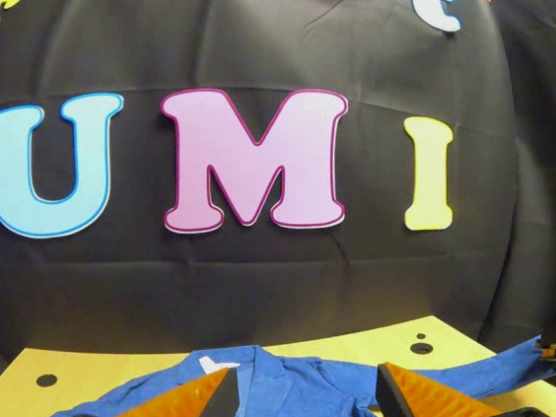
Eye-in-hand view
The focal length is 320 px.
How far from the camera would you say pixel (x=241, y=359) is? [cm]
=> 59.1 cm
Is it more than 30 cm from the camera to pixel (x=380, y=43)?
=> Yes
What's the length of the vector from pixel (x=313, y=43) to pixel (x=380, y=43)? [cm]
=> 17.8 cm
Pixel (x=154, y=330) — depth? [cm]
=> 61.4 cm
